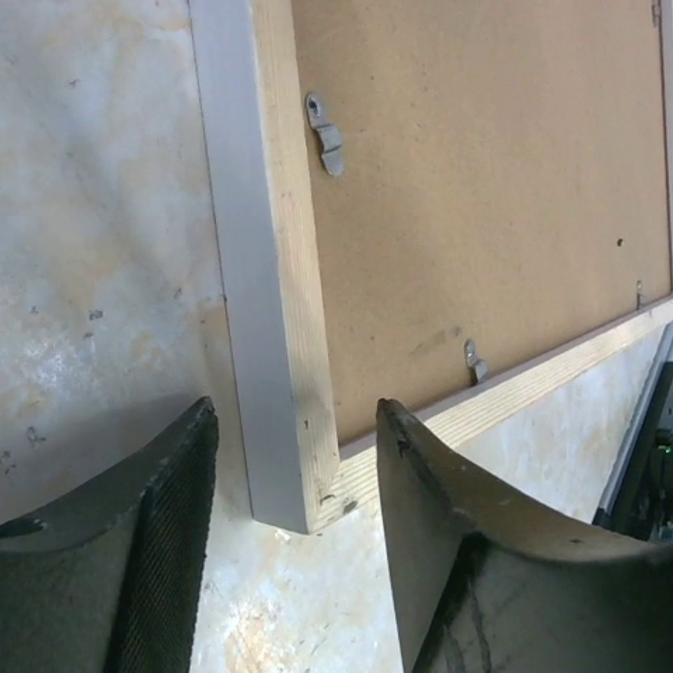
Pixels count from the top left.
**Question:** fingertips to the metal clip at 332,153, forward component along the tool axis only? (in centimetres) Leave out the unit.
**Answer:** 7.3

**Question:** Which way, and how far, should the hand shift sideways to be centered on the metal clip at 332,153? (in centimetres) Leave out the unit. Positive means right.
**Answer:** 1.1

